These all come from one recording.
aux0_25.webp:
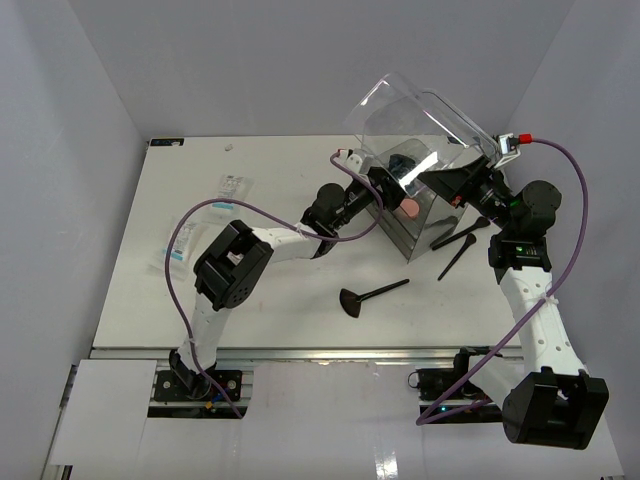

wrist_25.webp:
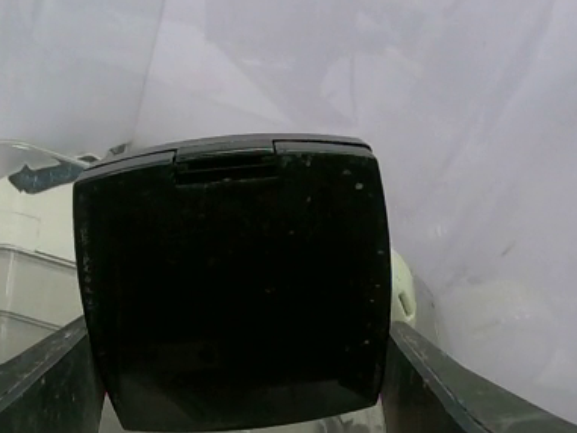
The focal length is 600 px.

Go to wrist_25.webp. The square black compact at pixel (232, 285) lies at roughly 127 millimetres from the camera.
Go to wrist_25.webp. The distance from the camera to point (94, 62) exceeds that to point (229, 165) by 472 millimetres.
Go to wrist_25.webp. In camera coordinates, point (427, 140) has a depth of 539 millimetres.
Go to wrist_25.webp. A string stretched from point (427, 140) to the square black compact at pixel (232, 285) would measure 441 millimetres.
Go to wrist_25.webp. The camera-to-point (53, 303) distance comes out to 433 millimetres.
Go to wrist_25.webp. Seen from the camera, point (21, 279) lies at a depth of 443 millimetres.
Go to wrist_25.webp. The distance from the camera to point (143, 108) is 688 millimetres.
